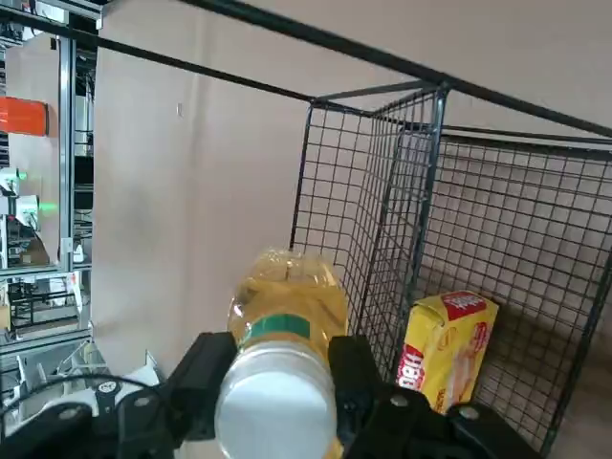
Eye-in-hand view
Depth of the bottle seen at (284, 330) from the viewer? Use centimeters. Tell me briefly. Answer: Around 12.6 centimetres.
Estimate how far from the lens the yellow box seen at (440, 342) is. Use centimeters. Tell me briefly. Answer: It's roughly 28.1 centimetres from the lens.
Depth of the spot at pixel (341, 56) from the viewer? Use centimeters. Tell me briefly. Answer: Roughly 46.0 centimetres from the viewpoint.
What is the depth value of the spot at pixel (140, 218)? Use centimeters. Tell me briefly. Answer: It's about 100.4 centimetres away.
